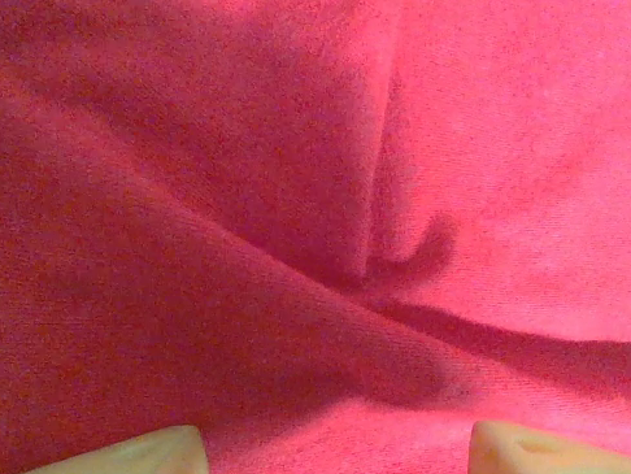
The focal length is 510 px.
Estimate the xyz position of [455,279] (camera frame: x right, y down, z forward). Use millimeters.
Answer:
(31, 10, 112)

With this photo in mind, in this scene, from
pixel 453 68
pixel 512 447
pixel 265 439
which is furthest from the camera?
pixel 453 68

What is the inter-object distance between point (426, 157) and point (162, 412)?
75mm

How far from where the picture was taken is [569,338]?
0.400 feet

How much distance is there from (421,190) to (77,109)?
0.069 metres

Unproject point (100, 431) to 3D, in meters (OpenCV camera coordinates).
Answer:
(-0.038, 0.034, 0.088)

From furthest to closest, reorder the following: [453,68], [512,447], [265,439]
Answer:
[453,68] → [265,439] → [512,447]

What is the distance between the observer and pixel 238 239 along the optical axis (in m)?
0.097

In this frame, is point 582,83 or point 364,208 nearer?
point 364,208

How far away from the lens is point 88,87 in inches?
3.39

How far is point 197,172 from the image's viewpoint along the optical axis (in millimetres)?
95

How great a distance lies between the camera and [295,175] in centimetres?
10.2

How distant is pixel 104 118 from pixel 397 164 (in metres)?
0.059

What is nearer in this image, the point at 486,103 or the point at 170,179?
the point at 170,179

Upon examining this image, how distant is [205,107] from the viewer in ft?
0.307

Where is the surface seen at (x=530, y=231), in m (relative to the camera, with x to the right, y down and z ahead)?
(0.051, -0.001, 0.119)

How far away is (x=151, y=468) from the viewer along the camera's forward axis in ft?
0.240

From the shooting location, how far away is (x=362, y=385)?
10.5 cm

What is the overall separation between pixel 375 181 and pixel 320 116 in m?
0.018

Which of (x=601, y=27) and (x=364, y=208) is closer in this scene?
(x=364, y=208)

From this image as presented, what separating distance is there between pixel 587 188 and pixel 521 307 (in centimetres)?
3.6

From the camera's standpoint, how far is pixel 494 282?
0.377 ft

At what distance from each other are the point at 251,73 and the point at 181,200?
0.092ft
